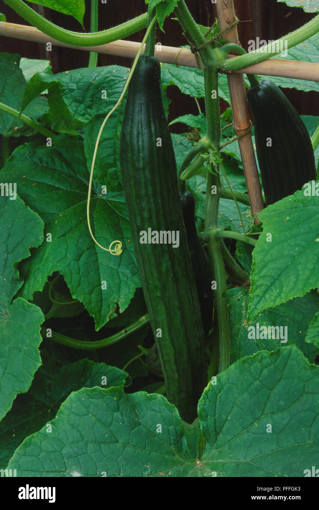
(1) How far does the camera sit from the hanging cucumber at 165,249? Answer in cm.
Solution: Around 64.3 cm
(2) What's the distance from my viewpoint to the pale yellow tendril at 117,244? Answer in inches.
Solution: Around 28.1 in
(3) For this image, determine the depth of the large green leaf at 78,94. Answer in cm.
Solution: Around 71.5 cm
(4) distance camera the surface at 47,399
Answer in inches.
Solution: Around 28.7 in
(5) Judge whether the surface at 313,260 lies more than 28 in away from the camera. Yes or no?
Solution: No
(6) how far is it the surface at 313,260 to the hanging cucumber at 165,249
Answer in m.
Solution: Around 0.140 m
